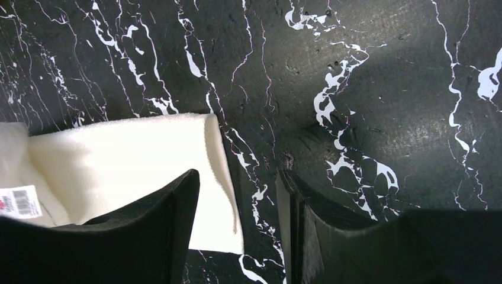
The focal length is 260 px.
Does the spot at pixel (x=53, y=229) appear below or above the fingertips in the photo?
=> below
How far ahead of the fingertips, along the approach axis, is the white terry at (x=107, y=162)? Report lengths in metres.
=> 0.098
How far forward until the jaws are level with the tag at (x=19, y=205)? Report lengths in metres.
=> 0.026
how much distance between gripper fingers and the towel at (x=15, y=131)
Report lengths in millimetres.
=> 285
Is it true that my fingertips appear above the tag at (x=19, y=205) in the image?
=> yes
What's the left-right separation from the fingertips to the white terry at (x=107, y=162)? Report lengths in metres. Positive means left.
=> +0.161
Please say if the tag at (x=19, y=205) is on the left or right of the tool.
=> left
